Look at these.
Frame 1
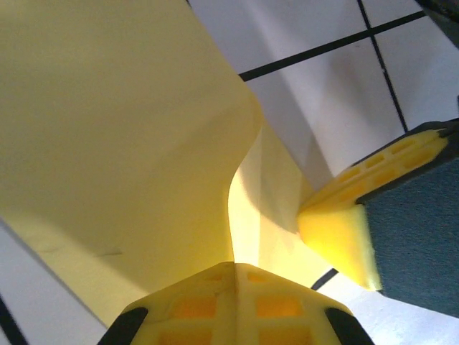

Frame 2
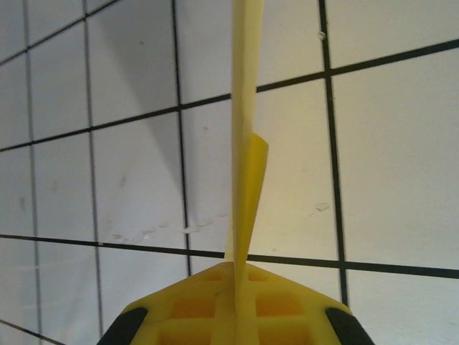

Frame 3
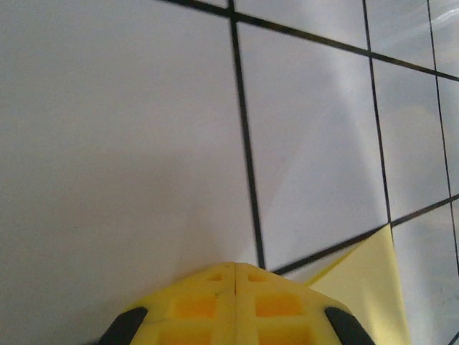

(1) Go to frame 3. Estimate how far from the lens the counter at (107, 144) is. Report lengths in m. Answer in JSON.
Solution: {"estimate_m": 0.078}
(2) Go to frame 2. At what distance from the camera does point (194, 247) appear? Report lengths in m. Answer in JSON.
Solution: {"estimate_m": 0.193}
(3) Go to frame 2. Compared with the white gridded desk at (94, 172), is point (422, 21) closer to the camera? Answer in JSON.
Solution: {"estimate": true}
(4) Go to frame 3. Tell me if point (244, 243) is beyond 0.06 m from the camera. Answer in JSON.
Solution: {"estimate": true}
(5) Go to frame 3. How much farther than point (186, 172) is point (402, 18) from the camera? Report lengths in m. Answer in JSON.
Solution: {"estimate_m": 0.101}
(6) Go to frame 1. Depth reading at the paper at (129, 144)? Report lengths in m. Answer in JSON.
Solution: {"estimate_m": 0.103}
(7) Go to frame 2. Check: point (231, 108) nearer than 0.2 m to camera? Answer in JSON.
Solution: {"estimate": true}
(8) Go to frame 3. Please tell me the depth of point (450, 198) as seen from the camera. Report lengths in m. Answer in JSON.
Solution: {"estimate_m": 0.222}
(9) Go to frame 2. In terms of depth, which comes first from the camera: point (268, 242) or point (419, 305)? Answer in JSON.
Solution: {"estimate": "point (419, 305)"}
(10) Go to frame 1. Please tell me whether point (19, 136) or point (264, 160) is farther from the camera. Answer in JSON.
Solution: {"estimate": "point (264, 160)"}
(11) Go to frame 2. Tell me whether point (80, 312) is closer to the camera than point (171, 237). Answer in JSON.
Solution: {"estimate": false}
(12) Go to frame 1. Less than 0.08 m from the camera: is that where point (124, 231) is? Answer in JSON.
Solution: {"estimate": false}
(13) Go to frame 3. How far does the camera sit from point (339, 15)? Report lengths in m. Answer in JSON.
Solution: {"estimate_m": 0.148}
